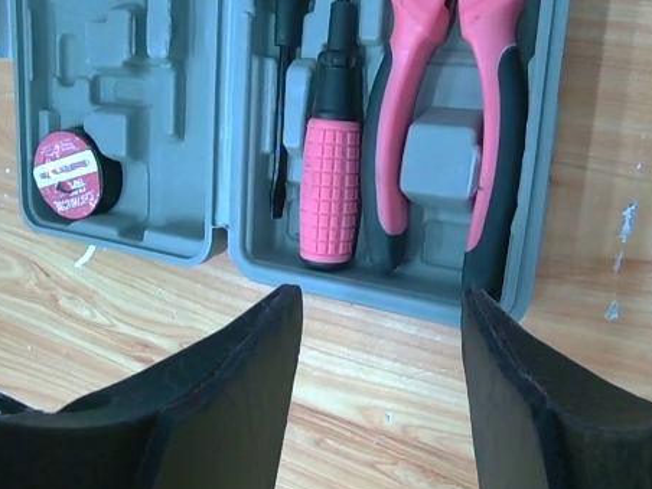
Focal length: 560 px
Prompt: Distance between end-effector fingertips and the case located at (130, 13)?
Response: 18.1 centimeters

